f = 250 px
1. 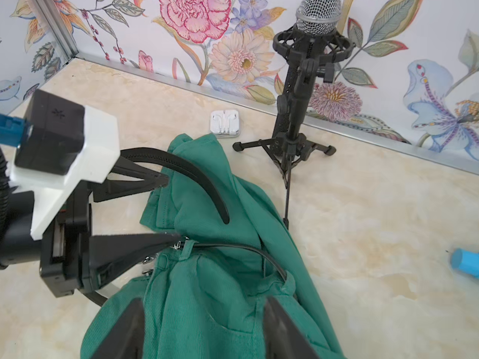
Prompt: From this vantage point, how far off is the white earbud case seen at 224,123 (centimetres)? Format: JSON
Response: {"answer_cm": 49.3}

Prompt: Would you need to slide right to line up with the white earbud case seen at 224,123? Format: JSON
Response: {"answer": true}

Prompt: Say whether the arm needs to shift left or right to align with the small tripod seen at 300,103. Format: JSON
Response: {"answer": "right"}

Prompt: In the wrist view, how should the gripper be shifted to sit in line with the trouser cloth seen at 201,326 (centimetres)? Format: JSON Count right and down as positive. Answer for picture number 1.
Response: {"right_cm": -0.2, "down_cm": 14.4}

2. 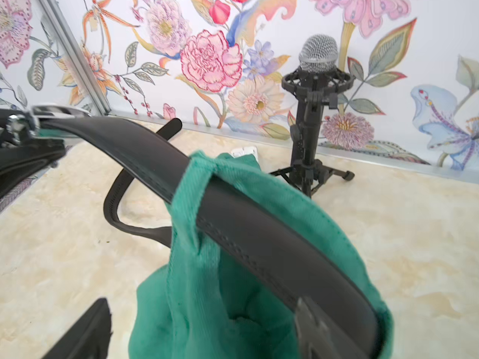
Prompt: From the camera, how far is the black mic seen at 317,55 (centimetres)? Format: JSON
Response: {"answer_cm": 34.3}

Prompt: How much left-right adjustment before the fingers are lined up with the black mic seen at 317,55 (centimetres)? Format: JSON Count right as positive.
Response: {"right_cm": 15.2}

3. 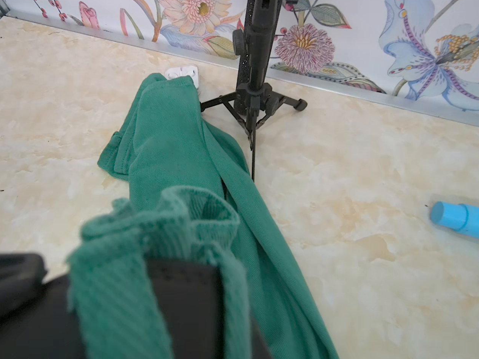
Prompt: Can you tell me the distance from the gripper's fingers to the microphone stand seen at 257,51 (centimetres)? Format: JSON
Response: {"answer_cm": 22.8}

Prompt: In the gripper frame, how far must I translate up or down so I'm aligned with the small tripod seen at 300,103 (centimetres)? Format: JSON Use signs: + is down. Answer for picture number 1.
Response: {"down_cm": -2.1}

